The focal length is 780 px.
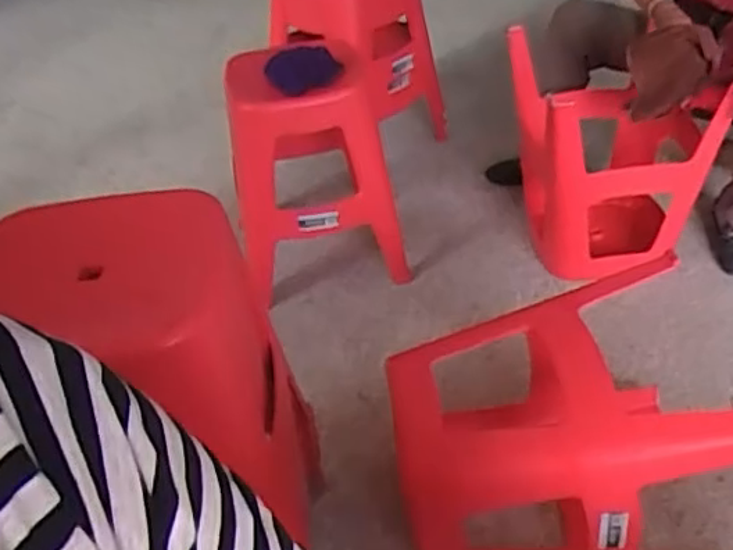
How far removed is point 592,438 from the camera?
3.231 ft

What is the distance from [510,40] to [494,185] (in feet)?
1.583

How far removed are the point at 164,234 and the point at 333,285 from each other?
0.873m

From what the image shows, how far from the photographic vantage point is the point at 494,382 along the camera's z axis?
57.20 inches

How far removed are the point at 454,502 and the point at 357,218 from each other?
830 millimetres

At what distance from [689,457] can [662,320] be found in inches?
28.24

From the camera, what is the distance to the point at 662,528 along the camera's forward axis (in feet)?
4.098

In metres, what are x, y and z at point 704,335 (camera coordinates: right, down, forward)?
(0.687, 0.123, 1.575)

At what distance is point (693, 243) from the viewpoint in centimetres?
173.9

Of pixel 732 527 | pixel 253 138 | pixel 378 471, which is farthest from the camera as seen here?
pixel 253 138

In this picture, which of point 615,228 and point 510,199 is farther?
point 510,199

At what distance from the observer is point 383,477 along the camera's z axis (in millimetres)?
1371

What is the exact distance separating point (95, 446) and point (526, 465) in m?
0.844

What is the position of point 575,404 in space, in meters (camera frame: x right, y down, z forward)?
(0.342, 0.212, 1.268)

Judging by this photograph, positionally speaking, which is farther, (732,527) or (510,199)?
(510,199)

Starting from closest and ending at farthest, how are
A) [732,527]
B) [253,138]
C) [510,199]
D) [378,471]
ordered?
[732,527] < [378,471] < [253,138] < [510,199]

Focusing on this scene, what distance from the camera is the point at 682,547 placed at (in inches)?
48.84

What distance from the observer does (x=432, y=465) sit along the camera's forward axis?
105.2 cm

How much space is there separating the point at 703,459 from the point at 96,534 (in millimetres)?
907

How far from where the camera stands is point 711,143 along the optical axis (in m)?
1.420

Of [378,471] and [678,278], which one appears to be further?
[678,278]

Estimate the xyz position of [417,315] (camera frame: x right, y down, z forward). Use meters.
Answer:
(0.114, 0.092, 1.749)

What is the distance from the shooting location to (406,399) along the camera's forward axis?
3.709ft
